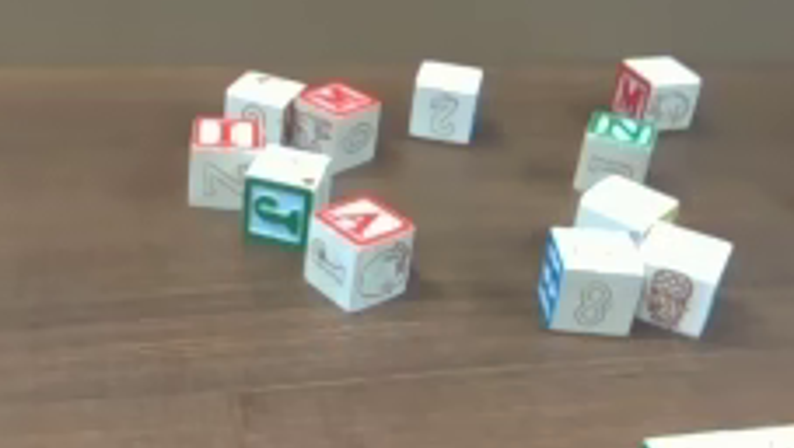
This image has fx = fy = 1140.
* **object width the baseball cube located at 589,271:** 3.6 centimetres
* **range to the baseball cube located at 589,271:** 41.3 centimetres
